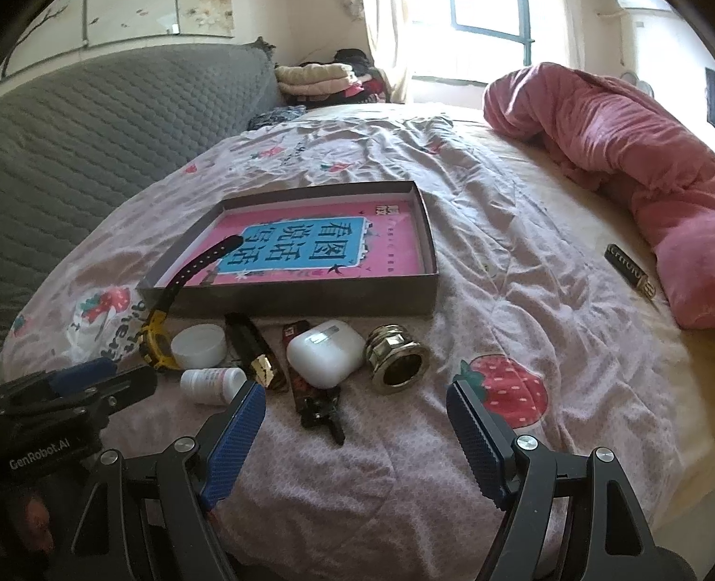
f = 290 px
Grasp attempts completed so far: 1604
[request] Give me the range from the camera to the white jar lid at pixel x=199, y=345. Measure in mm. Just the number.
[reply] 216
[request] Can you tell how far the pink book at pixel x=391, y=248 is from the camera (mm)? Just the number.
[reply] 300
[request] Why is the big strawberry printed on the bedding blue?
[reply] It isn't blue; the printed strawberry is red with green leaves.
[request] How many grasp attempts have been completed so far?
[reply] 1604 grasp attempts
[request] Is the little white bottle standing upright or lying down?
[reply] It is lying on its side.
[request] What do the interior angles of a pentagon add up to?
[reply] 540 degrees
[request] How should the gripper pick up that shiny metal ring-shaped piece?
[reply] Close the jaws gently around its outer sides and hold it firmly, since the polished metal may slip.
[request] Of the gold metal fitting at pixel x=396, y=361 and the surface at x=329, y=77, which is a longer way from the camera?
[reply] surface at x=329, y=77
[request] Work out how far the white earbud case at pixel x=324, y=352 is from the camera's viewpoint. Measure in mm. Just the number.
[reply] 189
